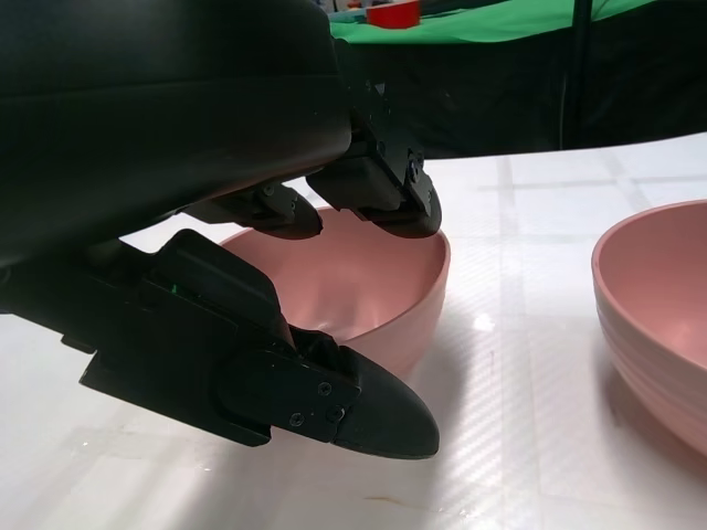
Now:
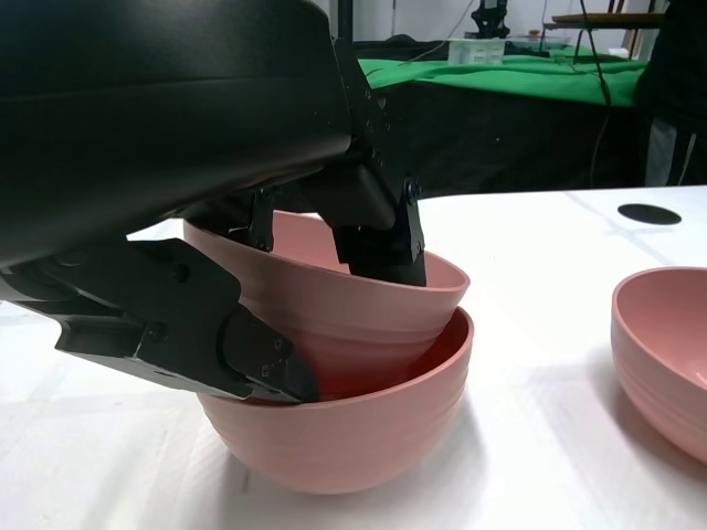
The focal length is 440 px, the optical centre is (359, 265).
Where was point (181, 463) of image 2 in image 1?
[521, 385]
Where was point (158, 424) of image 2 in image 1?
[479, 345]
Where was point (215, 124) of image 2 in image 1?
on the gripper
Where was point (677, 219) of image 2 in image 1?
out of view
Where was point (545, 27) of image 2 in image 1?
out of view
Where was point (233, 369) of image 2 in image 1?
on the gripper
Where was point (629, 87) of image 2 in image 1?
out of view
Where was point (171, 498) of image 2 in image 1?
[524, 419]
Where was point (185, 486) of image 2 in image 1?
[534, 409]
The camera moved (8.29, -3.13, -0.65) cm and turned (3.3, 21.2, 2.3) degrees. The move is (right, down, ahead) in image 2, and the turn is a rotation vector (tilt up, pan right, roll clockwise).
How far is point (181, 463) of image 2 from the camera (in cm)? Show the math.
In image 1: (521, 385)
Lens distortion: small
With the camera's turn undone = (521, 385) rotated by (-3.3, -21.2, -2.3) degrees = (357, 401)
Shift in x = 357 - 181 = 176 px
Pixels from centre = 357 - 359 = -2 px
Depth = (focal length * move right - pixels from centre * move ahead) / shift = (440 * 8.29 - (-2) * (-0.65)) / 176 = (3647.6 - 1.3) / 176 = 3646.3 / 176 = 20.7 cm
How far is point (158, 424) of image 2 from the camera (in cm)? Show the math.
In image 1: (479, 345)
Lens distortion: small
With the camera's turn undone = (479, 345) rotated by (-3.3, -21.2, -2.3) degrees = (317, 367)
Shift in x = 317 - 158 = 159 px
Pixels from centre = 317 - 359 = -42 px
Depth = (focal length * move right - pixels from centre * move ahead) / shift = (440 * 8.29 - (-42) * (-0.65)) / 159 = (3647.6 - 27.3) / 159 = 3620.3 / 159 = 22.8 cm
